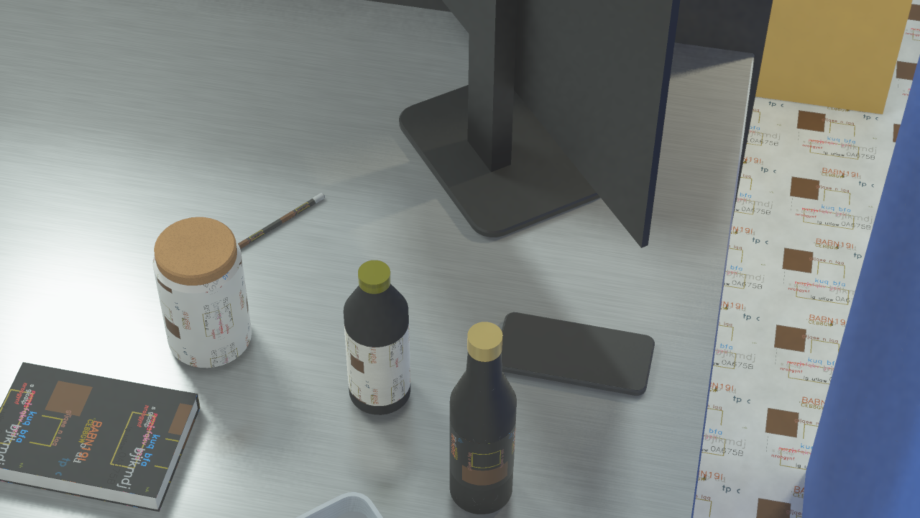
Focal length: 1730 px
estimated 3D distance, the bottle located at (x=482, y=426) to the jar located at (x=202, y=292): 0.3 m
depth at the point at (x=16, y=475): 1.6 m
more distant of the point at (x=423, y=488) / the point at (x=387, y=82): the point at (x=387, y=82)
